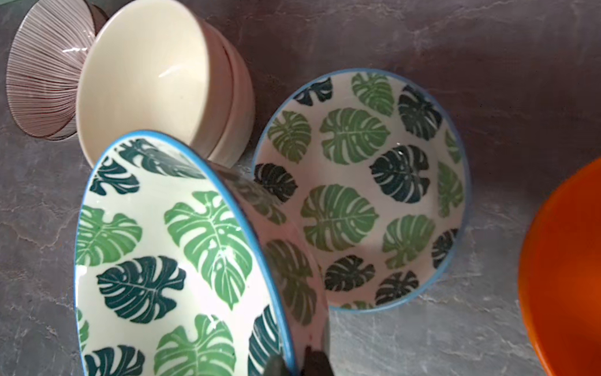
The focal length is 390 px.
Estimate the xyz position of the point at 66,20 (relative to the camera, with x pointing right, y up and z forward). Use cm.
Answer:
(-20.6, 13.8, 32.8)

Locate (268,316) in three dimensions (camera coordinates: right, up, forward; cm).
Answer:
(-1.3, -4.7, 15.9)

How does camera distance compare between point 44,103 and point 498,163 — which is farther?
point 44,103

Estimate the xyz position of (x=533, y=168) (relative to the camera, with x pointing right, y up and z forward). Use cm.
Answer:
(13.3, 1.1, 22.4)

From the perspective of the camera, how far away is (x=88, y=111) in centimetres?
26.3

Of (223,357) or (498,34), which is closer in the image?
(223,357)

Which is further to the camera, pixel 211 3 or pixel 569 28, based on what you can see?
pixel 211 3

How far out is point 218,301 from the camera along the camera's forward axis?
0.564 ft

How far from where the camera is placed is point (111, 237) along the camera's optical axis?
0.530ft

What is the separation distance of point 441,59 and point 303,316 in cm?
21.0

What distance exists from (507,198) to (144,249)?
19.6 cm

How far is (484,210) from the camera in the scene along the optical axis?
0.760ft

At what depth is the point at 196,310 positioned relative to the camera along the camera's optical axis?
0.175 metres

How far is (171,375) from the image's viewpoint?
0.167 m

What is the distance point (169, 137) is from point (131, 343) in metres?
0.095

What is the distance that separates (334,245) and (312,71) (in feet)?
0.407

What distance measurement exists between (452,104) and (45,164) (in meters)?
0.397

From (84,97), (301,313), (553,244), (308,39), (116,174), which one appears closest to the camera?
(301,313)

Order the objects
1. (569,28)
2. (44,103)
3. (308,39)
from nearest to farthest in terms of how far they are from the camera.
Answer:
(569,28)
(308,39)
(44,103)

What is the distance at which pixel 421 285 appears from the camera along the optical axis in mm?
189

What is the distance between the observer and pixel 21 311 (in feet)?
1.278

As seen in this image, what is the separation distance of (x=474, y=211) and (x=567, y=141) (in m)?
0.061

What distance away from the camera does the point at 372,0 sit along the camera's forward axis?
274 millimetres
